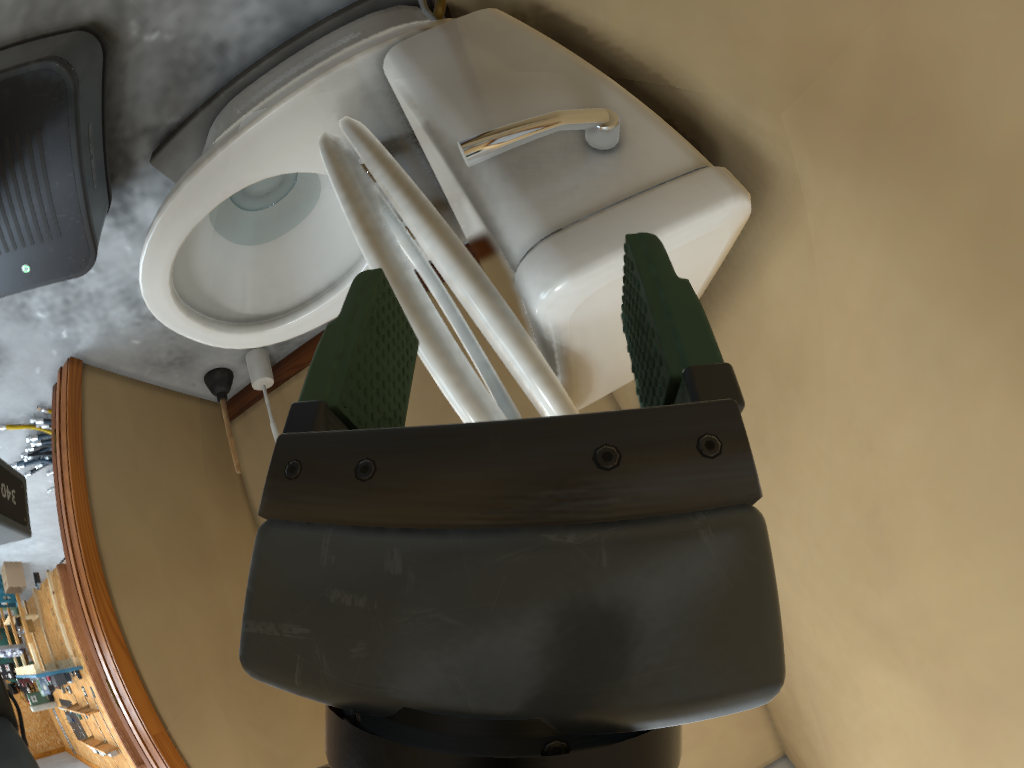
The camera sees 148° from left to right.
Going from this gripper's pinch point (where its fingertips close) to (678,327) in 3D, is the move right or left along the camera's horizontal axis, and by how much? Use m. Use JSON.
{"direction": "right", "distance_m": 0.038}

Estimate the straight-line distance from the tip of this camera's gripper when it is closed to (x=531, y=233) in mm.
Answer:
107

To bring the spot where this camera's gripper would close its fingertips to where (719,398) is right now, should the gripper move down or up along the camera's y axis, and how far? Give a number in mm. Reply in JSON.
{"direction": "down", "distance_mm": 33}

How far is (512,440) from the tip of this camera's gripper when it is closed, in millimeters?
72

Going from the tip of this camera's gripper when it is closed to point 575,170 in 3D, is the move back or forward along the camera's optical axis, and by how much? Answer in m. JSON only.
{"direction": "forward", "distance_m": 0.093}

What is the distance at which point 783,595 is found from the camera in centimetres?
52.1

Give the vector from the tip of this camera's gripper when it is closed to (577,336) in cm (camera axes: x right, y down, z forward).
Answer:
(4.8, -0.4, 15.1)

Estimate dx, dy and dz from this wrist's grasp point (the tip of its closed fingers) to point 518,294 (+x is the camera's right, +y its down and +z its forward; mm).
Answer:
(5, -24, 107)

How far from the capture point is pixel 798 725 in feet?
1.968

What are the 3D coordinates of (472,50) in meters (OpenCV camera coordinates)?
(-0.037, -0.309, 0.276)

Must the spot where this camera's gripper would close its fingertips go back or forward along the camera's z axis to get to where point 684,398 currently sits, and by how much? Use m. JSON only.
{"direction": "back", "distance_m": 0.050}

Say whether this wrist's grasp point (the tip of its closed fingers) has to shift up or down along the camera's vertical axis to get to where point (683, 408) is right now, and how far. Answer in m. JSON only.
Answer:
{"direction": "down", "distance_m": 0.034}

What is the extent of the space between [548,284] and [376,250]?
0.375 feet

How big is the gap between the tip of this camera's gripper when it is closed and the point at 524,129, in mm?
128

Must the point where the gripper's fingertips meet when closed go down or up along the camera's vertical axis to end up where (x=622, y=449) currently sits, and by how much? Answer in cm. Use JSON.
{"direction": "down", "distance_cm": 4.1}

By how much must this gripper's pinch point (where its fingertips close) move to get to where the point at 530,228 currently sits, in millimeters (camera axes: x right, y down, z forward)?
(12, -60, 90)

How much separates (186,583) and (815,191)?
163.1cm

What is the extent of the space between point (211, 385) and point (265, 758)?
4.537ft

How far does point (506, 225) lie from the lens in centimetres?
22.8

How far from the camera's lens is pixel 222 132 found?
438 mm
